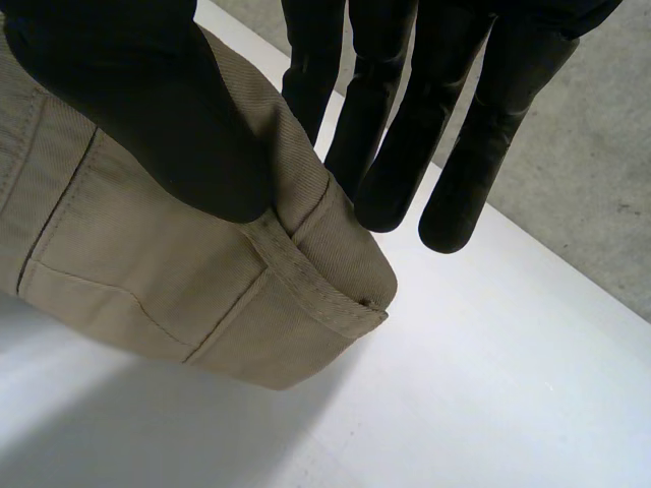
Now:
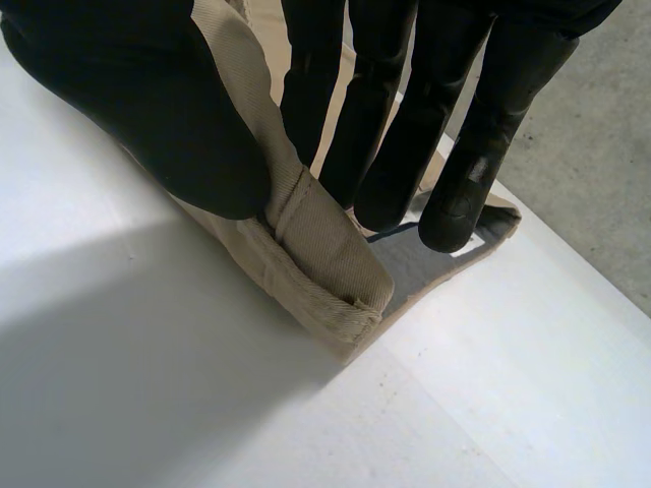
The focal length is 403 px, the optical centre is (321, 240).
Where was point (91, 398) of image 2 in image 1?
out of view
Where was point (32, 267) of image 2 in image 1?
out of view
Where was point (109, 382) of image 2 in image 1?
out of view
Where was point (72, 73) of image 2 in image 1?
on the gripper
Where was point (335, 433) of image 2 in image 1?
out of view
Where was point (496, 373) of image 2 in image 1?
[445, 431]
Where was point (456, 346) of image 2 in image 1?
[397, 409]
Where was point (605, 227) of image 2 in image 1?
[575, 222]
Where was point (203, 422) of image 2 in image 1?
out of view
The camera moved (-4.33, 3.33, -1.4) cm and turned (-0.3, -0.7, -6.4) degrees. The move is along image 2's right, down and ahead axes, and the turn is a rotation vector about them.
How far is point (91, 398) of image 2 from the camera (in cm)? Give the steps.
Match in image 1: out of view, so can't triangulate
Depth ~ 11.2 cm
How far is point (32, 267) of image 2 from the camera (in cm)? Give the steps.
Match in image 1: out of view, so can't triangulate
Depth ~ 12.9 cm
